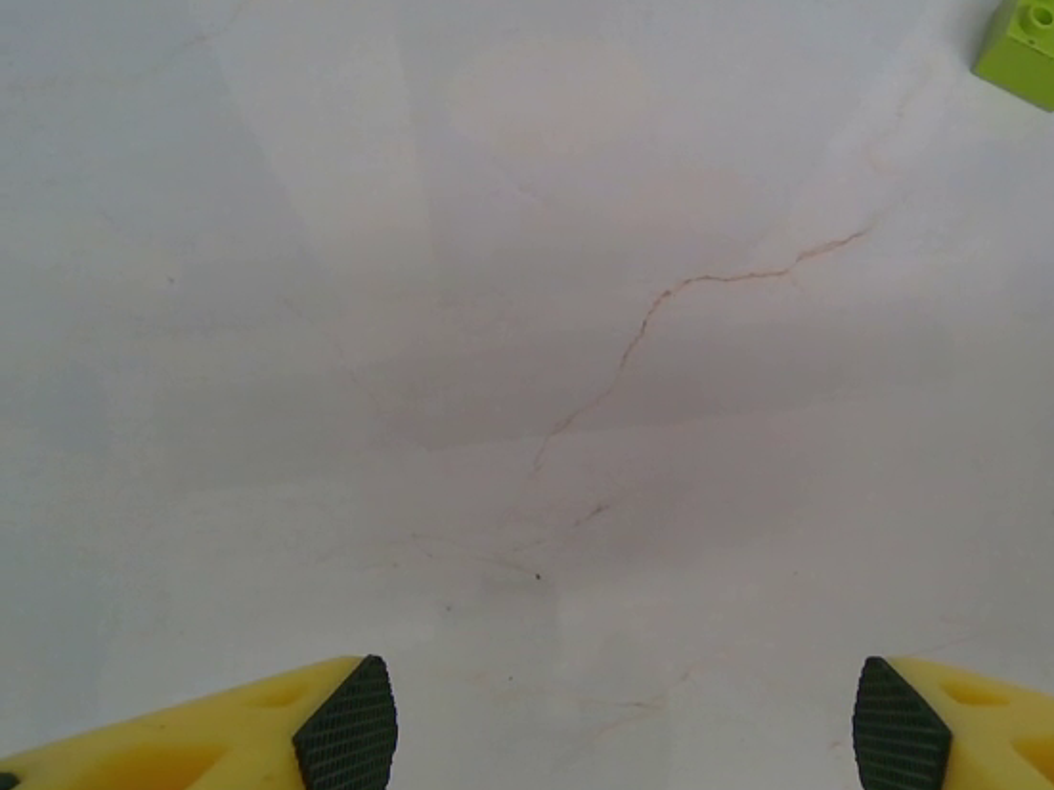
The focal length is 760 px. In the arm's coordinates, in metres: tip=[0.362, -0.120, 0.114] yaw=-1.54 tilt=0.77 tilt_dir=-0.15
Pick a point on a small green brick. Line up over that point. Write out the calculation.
Small green brick: pixel (1043, 43)
Going straight down, the gripper lands at: (560, 676)
Gap right in the picture: about 0.152 m
Gap up in the picture: about 0.189 m
Picture right, in the arm's axes = (cos(yaw), sin(yaw)) = (cos(-1.54), sin(-1.54)) = (0.031, -1.000)
Picture up, in the arm's axes = (-sin(yaw), cos(yaw)) = (1.000, 0.031)
Move = gap right * picture right + gap up * picture up = 0.152 * (0.031, -1.000) + 0.189 * (1.000, 0.031) = (0.194, -0.146) m
Target = tip + move = (0.362, -0.120) + (0.194, -0.146) = (0.556, -0.266) m
Length of the move = sqrt(0.194^2 + (-0.146)^2) = 0.243 m
Already lined up (within 0.02 m)? 0.243 >= 0.02, so no
